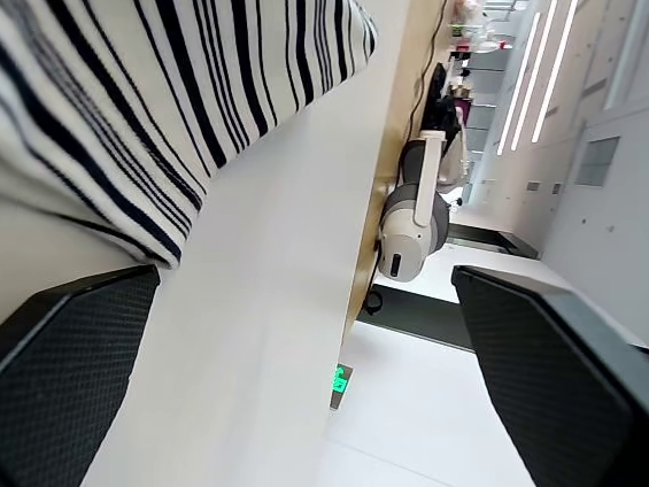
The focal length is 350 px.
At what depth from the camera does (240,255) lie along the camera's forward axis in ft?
0.499

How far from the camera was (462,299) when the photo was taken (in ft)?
0.312

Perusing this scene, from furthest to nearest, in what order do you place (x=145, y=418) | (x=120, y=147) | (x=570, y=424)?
(x=145, y=418), (x=120, y=147), (x=570, y=424)

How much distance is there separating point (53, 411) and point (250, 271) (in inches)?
4.24

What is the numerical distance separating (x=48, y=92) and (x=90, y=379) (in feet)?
0.186

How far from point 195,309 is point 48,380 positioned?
71 millimetres

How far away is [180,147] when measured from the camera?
99mm

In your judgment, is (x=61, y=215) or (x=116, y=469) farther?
(x=116, y=469)

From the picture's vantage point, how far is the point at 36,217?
0.070 metres

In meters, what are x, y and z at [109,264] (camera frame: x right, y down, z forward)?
(-0.056, 0.006, 0.088)

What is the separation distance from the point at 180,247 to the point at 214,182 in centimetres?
2.8

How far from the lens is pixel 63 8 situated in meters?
0.063

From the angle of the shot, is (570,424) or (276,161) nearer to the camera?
(570,424)

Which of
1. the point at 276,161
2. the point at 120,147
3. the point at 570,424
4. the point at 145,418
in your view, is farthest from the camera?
the point at 276,161

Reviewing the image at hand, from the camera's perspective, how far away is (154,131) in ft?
0.293

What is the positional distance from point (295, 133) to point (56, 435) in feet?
0.503

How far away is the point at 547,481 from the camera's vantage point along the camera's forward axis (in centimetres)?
6.4

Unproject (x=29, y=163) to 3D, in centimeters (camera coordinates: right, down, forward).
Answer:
(-5.6, -1.5, 6.4)

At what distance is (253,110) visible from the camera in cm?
12.1

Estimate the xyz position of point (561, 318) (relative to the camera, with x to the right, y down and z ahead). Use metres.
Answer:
(0.041, 0.013, 0.063)

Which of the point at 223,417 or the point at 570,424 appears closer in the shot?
the point at 570,424

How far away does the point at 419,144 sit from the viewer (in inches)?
26.89

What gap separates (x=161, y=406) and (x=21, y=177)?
0.296 ft
